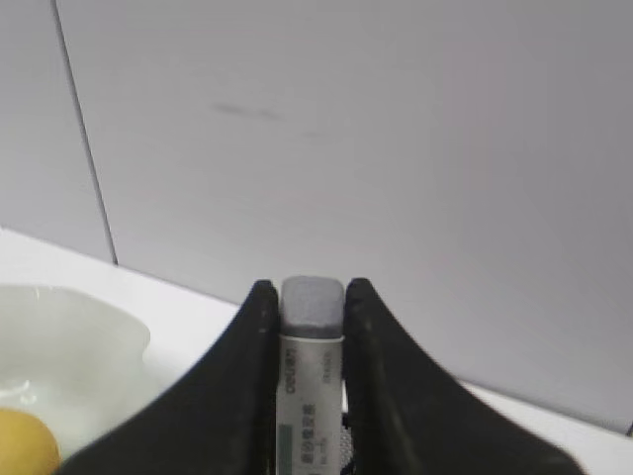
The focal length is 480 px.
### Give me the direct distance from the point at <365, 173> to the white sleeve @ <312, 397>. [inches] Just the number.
7.2

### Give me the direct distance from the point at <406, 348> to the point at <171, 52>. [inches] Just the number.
10.3

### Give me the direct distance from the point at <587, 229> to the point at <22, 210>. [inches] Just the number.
17.3

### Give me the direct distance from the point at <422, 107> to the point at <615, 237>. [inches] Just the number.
4.5

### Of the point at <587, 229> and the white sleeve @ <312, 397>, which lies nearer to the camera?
white sleeve @ <312, 397>

